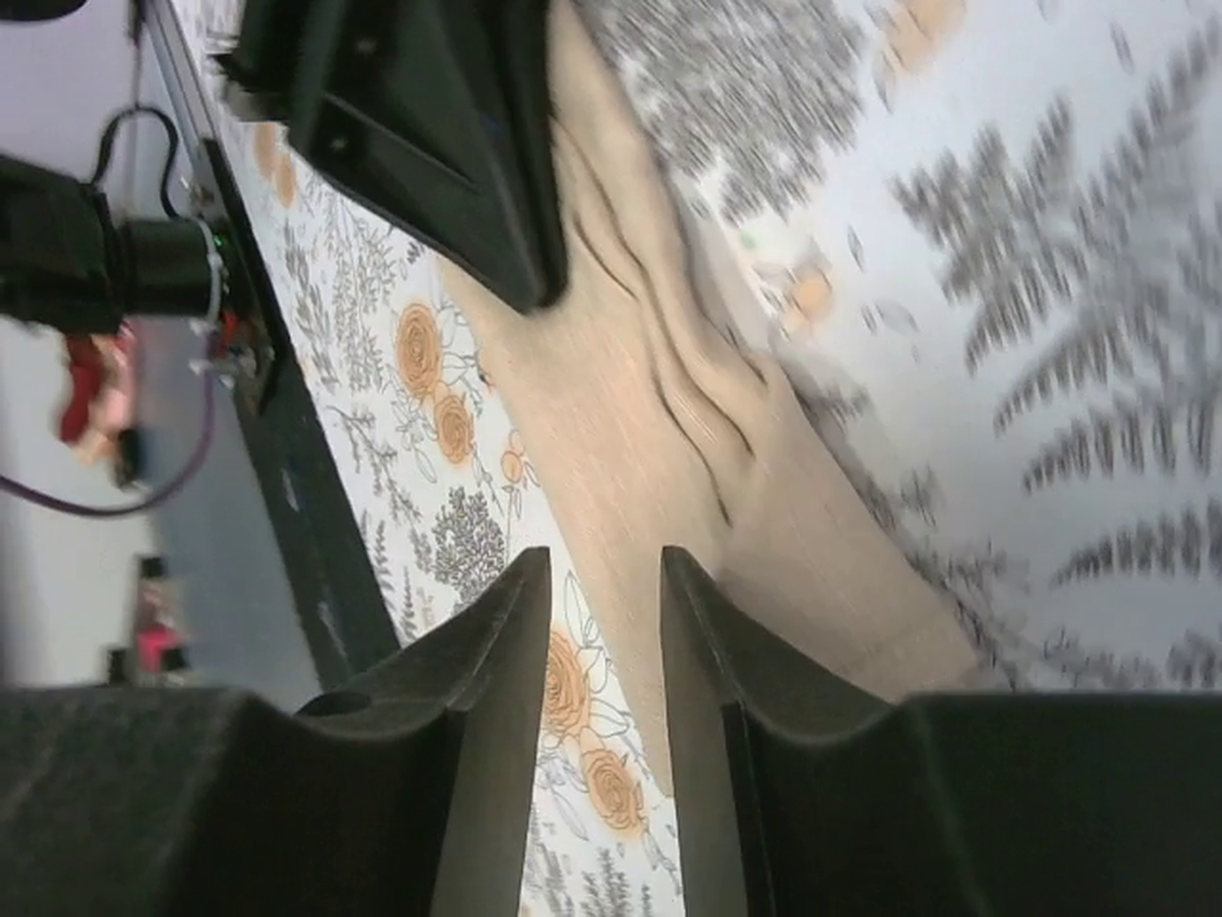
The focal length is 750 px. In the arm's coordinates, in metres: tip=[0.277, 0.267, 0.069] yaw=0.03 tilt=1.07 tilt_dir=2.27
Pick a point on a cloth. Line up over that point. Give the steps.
Cloth: pixel (669, 438)
Spot straight below the gripper: (720, 539)
Error right in the image ≈ -0.027 m
Error up in the image ≈ 0.022 m
Image right, in the arm's axes = (cos(yaw), sin(yaw)) = (cos(0.03), sin(0.03)) = (1.000, 0.030)
Image up, in the arm's axes = (-sin(yaw), cos(yaw)) = (-0.030, 1.000)
Move = error right · image right + error up · image up = -0.027 · (1.000, 0.030) + 0.022 · (-0.030, 1.000) = (-0.028, 0.021) m
Target = tip + move = (0.277, 0.267) + (-0.028, 0.021) = (0.249, 0.288) m
Distance to move = √((-0.028)² + 0.021²) = 0.035 m
Lined up to begin with (within 0.02 m)? 0.035 ≥ 0.02, so no
